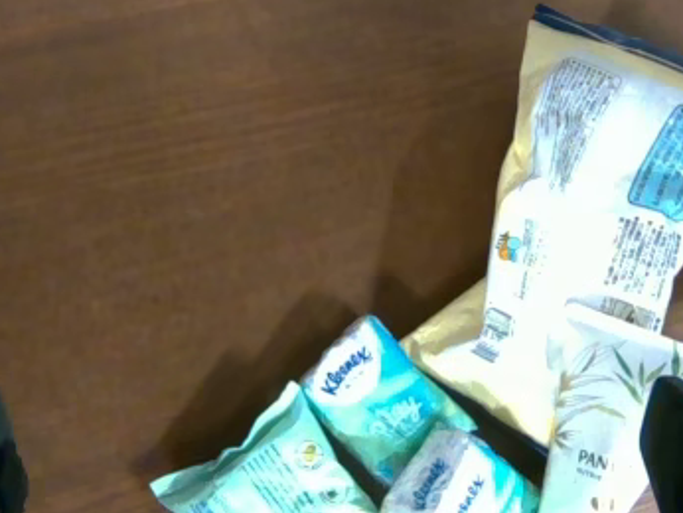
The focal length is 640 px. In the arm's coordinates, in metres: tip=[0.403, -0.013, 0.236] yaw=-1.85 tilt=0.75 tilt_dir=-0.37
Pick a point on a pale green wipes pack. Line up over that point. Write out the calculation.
Pale green wipes pack: at (275, 494)
Where the gripper would land: (292, 394)
Gap right in the picture ≈ -0.008 m
Gap up in the picture ≈ -0.043 m
Picture right, in the arm's axes = (cos(yaw), sin(yaw)) = (cos(-1.85), sin(-1.85)) = (-0.276, -0.961)
Picture up, in the arm's axes = (-sin(yaw), cos(yaw)) = (0.961, -0.276)
Move = gap right · picture right + gap up · picture up = -0.008 · (-0.276, -0.961) + (-0.043) · (0.961, -0.276) = (-0.039, 0.020) m
New position = tip + move = (0.403, -0.013) + (-0.039, 0.020) = (0.364, 0.007) m
Length of the move = √((-0.039)² + 0.020²) = 0.044 m
Lined up before the move (within 0.02 m)? 0.044 ≥ 0.02, so no
